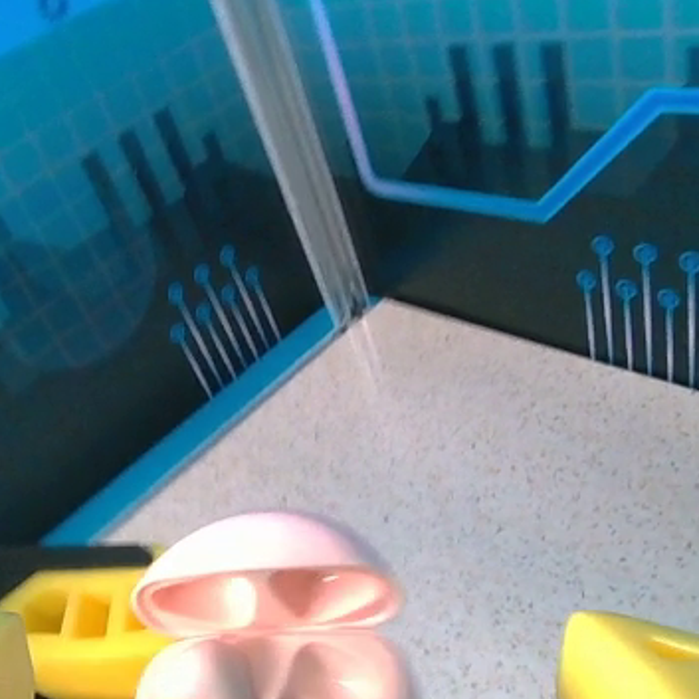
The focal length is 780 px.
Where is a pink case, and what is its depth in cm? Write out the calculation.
Pixel: (276, 599)
Edge pixels: (161, 652), (399, 652)
Apparent size = 399 - 161 = 238 px
Actual size ≈ 4.2 cm
Distance from the camera = focal length * actual size / apparent size = 780 * 4.2 / 238 = 13.8 cm
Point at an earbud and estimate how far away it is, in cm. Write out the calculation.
Pixel: (206, 682)
Edge pixels: (163, 669), (254, 698)
Apparent size = sqrt((254 - 163)^2 + (698 - 669)^2) = 96 px
Actual size ≈ 1.7 cm
Distance from the camera = focal length * actual size / apparent size = 780 * 1.7 / 96 = 13.8 cm
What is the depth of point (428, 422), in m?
0.732
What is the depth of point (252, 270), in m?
0.879
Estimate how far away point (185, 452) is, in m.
0.834
